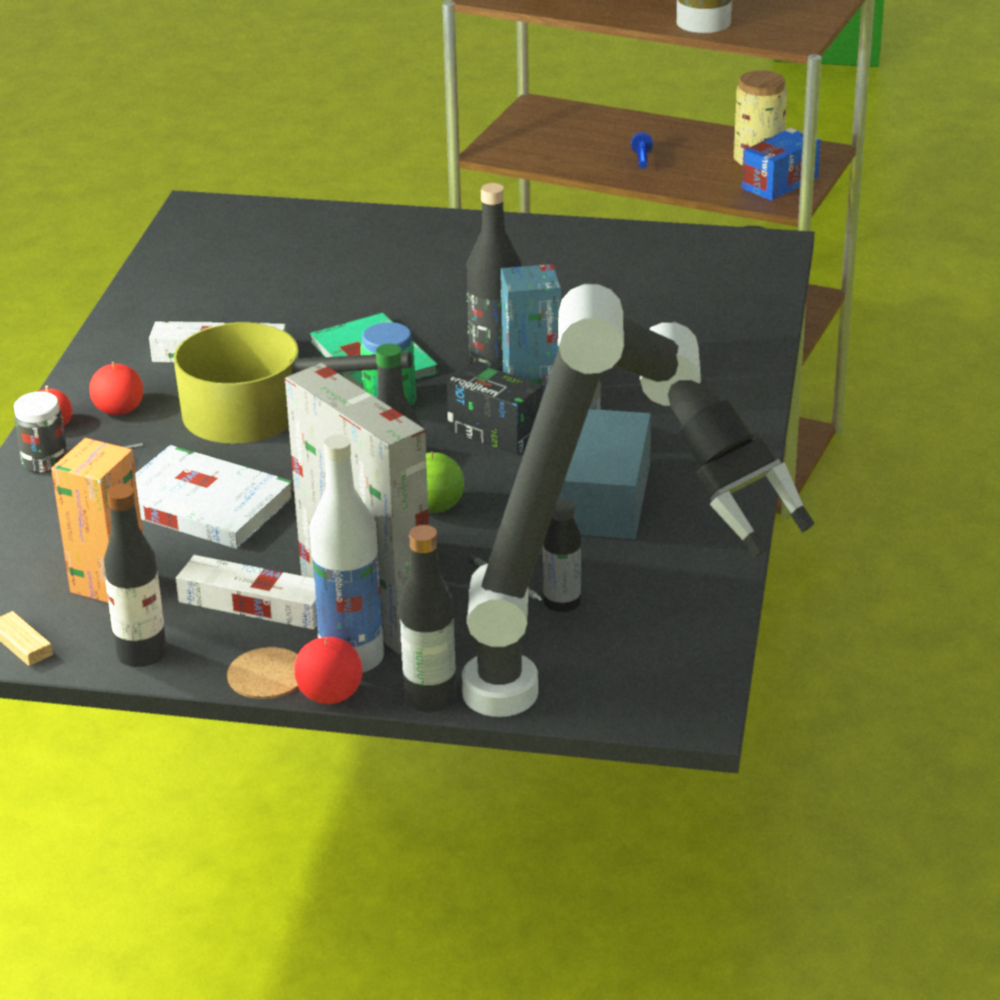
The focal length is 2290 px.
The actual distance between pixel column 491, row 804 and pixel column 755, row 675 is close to 1.7 feet.
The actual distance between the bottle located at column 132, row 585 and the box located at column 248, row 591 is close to 0.6 feet.
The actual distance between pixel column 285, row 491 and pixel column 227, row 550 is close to 0.4 feet.
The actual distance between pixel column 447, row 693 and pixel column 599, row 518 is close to 1.3 feet.
